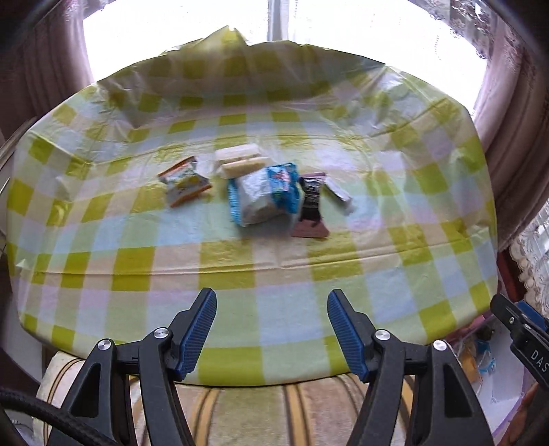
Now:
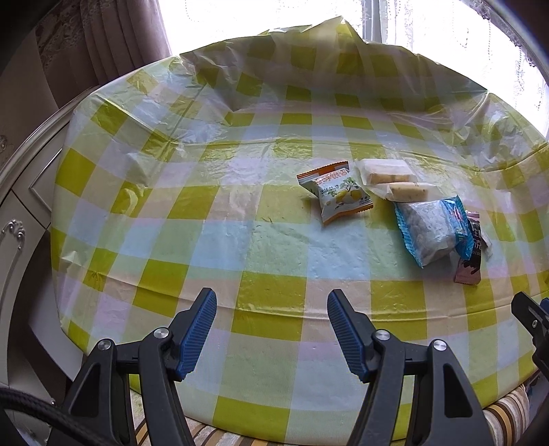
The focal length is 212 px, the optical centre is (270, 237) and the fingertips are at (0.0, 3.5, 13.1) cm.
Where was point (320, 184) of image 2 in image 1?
[168, 177]
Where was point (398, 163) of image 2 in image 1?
[247, 147]
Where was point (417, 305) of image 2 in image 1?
[244, 259]
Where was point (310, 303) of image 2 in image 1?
[156, 264]
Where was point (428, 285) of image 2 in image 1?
[259, 241]
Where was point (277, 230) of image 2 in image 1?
[142, 217]
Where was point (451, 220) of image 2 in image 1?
[270, 182]
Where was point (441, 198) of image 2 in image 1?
[270, 166]
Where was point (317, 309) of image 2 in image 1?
[160, 267]
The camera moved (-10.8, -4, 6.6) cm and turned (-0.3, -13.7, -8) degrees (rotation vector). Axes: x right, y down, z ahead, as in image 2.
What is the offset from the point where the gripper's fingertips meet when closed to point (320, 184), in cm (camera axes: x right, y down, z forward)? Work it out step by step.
In image 1: (168, 177)
Lens distortion: too large to triangulate
Depth by eye ≈ 20.0 cm
Right of the camera ≈ 4.9 cm
Down from the camera ≈ -5.2 cm
From the fingertips = (right, down, depth) - fingertips = (4.9, -5.2, 20.0) - (0.0, 3.5, 13.1) = (4.9, -8.7, 6.9) cm
Between the fingers? no
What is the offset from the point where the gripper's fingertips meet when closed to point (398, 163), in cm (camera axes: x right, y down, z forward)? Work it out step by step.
In image 1: (247, 147)
Lens distortion: too large to triangulate
Depth by eye ≈ 22.5 cm
Right of the camera ≈ 16.4 cm
Down from the camera ≈ -9.5 cm
From the fingertips = (right, down, depth) - fingertips = (16.4, -9.5, 22.5) - (0.0, 3.5, 13.1) = (16.4, -13.0, 9.4) cm
Between the fingers? no
